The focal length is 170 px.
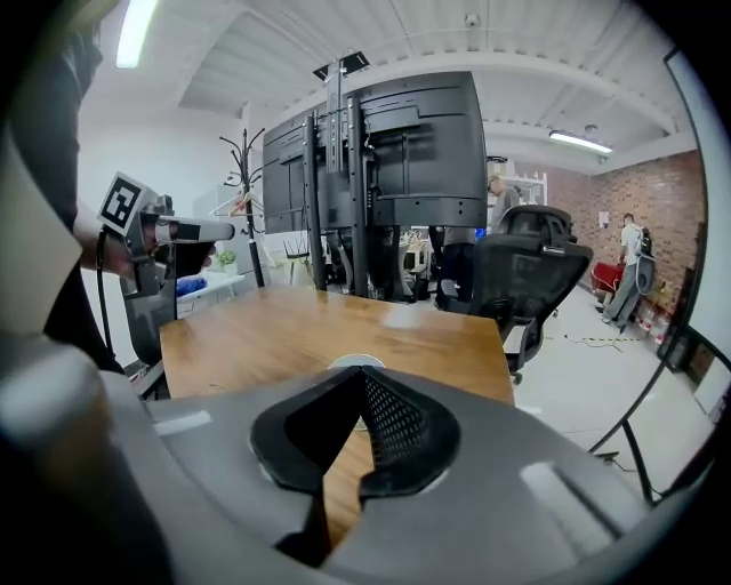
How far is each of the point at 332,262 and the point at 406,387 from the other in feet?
8.522

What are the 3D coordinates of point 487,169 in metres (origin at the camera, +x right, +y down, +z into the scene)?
(0.438, -0.418, 0.471)

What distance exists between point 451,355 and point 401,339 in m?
0.115

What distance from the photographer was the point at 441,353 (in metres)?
0.325

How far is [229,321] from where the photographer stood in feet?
1.559

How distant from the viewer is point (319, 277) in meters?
0.722

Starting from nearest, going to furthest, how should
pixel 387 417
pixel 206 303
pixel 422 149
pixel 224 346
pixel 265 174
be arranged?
pixel 387 417, pixel 224 346, pixel 422 149, pixel 265 174, pixel 206 303

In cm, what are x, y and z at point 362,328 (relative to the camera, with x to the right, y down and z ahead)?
(-0.7, 11.0, 43.3)

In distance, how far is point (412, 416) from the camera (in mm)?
64

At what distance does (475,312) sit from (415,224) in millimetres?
465

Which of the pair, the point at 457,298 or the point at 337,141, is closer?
the point at 337,141

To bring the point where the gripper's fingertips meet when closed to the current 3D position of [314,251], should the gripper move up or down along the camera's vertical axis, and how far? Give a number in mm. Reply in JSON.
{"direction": "up", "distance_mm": 193}

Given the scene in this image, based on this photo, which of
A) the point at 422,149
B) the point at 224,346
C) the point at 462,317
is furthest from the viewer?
the point at 422,149

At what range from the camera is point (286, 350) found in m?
0.355

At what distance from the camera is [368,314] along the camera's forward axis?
498mm

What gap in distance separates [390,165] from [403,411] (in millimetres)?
733

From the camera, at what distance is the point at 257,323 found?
18.28 inches

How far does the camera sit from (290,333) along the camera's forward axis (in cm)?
42.0

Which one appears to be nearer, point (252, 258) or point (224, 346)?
point (224, 346)

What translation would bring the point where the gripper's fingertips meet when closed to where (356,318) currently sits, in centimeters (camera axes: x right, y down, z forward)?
(-1.8, 4.0, 37.9)

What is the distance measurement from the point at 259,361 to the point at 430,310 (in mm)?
470

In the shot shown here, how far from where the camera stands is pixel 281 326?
0.453 m

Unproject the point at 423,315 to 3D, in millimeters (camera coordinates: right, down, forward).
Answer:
(165, 86, 474)

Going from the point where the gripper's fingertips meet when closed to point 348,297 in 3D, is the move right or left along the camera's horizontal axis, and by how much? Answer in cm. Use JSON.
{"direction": "left", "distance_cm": 5.4}

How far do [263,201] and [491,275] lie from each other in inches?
49.81

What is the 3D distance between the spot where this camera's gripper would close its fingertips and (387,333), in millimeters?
314

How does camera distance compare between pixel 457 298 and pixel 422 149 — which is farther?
pixel 457 298
